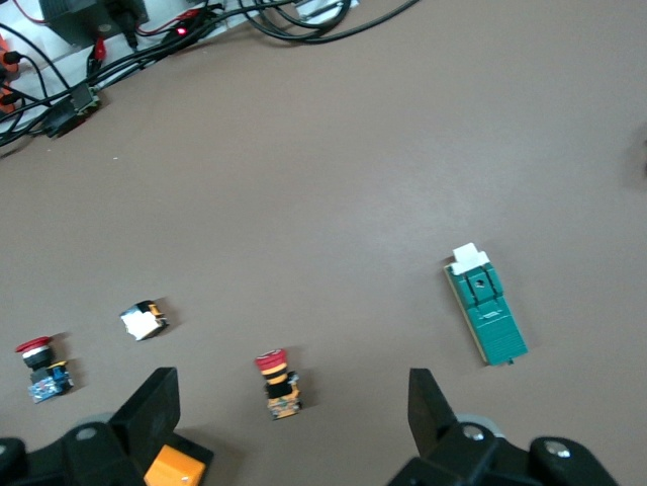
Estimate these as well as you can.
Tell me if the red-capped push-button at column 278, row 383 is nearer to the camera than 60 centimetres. yep
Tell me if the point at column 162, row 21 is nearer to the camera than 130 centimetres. yep
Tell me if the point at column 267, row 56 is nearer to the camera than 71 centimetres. yep
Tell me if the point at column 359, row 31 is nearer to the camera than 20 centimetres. nope
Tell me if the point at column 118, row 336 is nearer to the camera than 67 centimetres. yep
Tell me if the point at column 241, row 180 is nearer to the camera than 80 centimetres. yep
